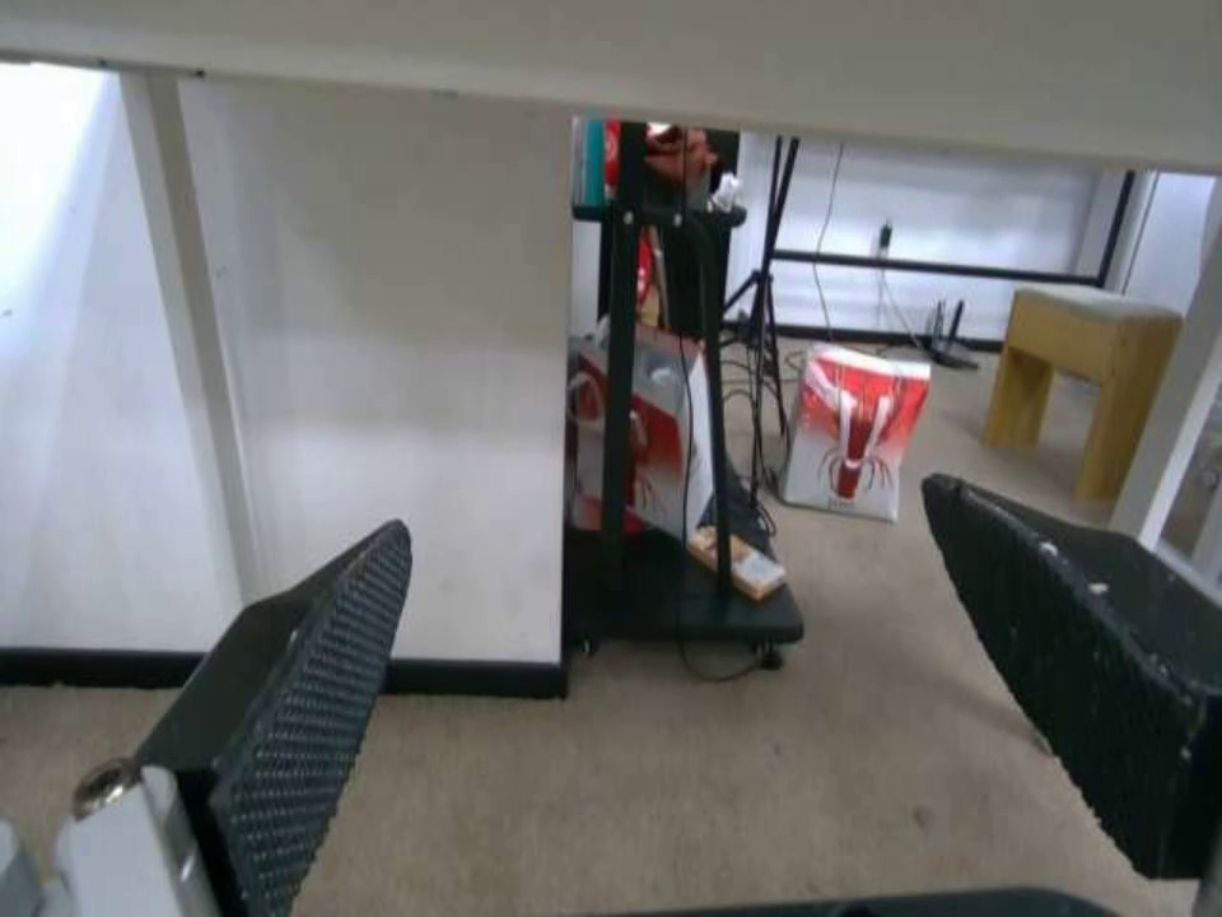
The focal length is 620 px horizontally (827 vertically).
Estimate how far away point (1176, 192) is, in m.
2.60
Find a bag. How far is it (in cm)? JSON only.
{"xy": [859, 403], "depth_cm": 146.1}
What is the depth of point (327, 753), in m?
0.09
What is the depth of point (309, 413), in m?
0.83
